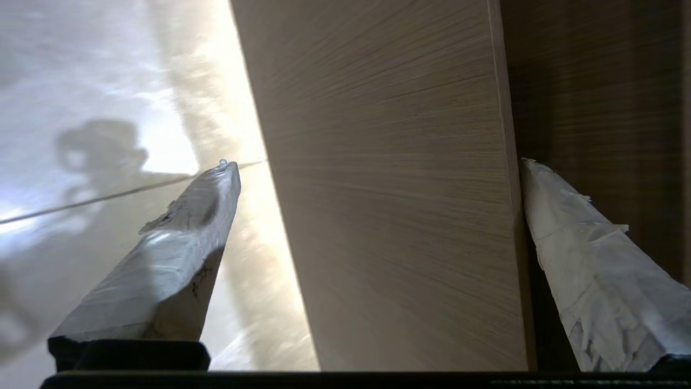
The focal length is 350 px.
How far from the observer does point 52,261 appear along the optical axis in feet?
1.425

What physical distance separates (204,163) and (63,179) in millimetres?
170

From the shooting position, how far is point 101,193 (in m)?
0.460

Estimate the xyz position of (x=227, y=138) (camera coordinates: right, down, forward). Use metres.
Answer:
(-0.187, -0.091, 0.547)

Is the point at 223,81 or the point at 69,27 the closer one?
the point at 69,27

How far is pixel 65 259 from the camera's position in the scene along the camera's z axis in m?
0.441

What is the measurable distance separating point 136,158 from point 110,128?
4.7cm

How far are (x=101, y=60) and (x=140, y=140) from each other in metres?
0.111

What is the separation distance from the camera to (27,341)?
42.7 centimetres

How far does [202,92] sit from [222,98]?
0.094 feet

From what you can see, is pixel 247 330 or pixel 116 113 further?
pixel 247 330

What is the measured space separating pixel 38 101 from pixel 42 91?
15 mm

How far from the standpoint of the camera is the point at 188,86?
20.32 inches

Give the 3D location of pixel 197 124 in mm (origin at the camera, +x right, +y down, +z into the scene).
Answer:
(-223, -107, 522)

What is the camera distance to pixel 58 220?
43.7cm

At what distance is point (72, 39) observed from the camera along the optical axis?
1.449ft

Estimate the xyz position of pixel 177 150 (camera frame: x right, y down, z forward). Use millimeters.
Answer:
(-247, -67, 509)

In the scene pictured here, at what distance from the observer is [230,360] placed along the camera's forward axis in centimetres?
55.7

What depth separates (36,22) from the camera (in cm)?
42.4

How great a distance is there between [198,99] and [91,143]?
15.1 cm

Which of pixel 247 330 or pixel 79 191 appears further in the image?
pixel 247 330
